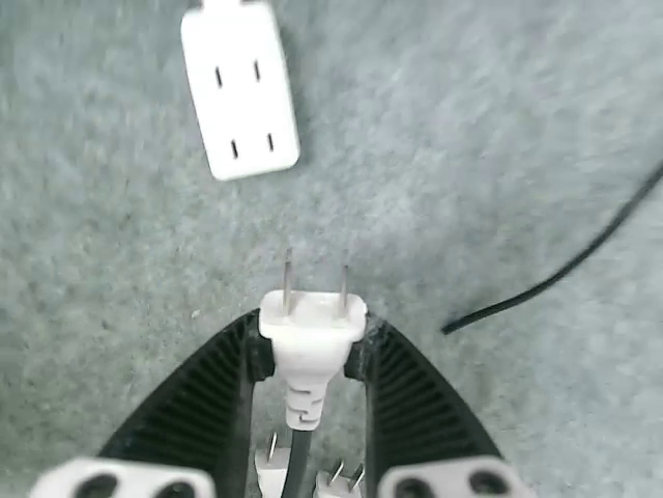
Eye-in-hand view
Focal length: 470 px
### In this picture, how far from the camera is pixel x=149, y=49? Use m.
about 0.153 m

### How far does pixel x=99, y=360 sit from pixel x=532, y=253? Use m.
about 0.192 m

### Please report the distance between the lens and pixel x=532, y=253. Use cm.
about 21.5 cm

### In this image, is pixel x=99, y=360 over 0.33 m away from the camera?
no

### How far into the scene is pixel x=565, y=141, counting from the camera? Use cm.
about 19.6 cm

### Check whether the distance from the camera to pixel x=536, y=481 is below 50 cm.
yes

